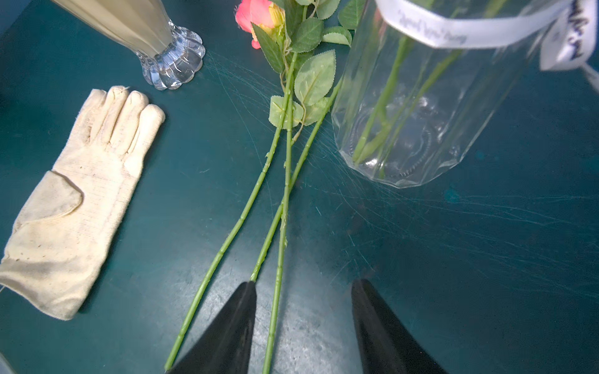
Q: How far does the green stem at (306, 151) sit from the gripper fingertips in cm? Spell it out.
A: Fifteen centimetres
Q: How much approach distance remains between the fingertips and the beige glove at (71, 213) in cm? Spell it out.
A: Fourteen centimetres
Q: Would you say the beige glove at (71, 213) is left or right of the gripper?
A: Left
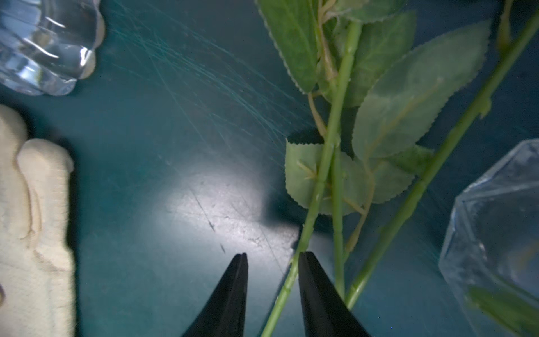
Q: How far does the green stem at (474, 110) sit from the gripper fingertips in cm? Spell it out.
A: Twelve centimetres
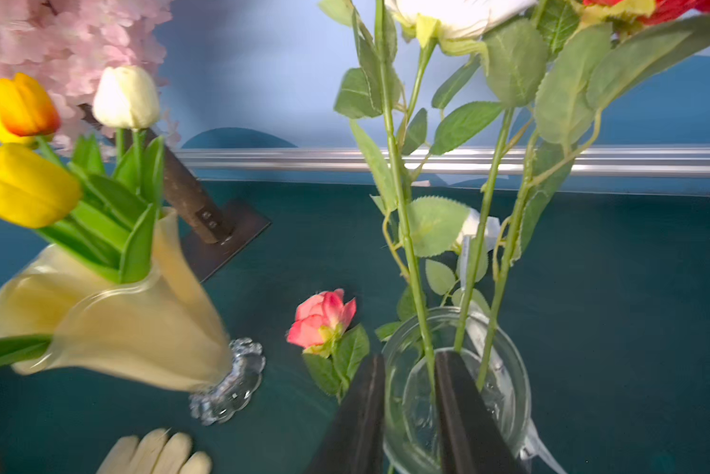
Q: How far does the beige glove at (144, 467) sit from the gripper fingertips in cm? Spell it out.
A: Forty-five centimetres
